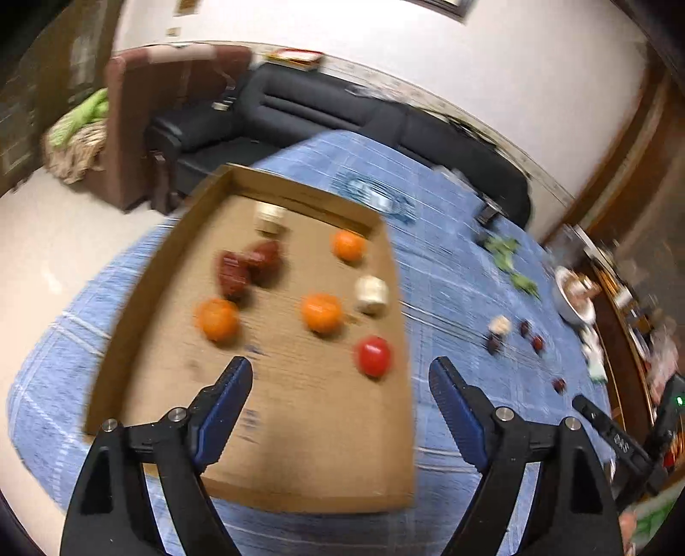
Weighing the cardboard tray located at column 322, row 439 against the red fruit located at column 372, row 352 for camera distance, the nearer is the cardboard tray.
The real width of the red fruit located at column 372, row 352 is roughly 2.8 cm.
